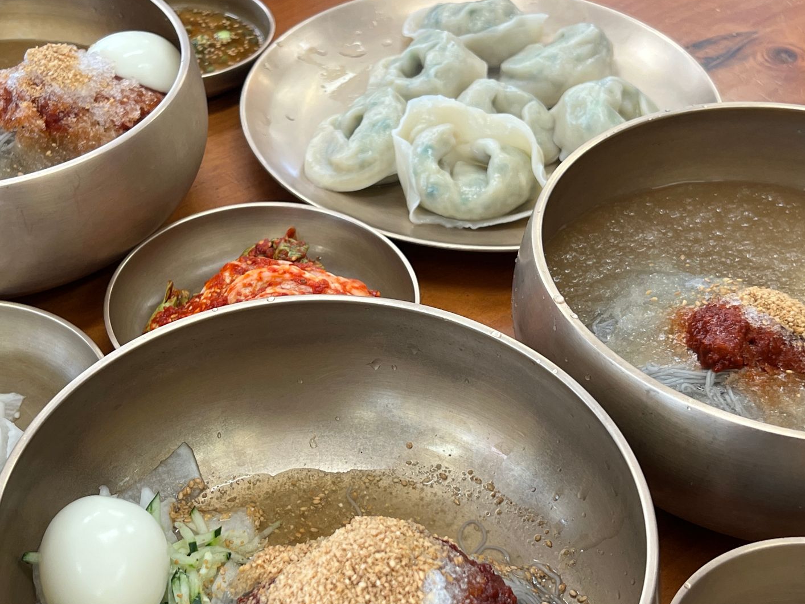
The z-distance from the camera to the plate of dumplings at pixel column 453, row 105 is 26.0 inches.
The distance from the camera to the white boiled egg at pixel column 103, row 565 is 18.9 inches.
The scene depth at the green-filled dumpling at pixel column 465, row 164 is 26.0 inches.
Looking through the camera, the metal serving plate at pixel column 374, row 36 is about 29.6 inches away.
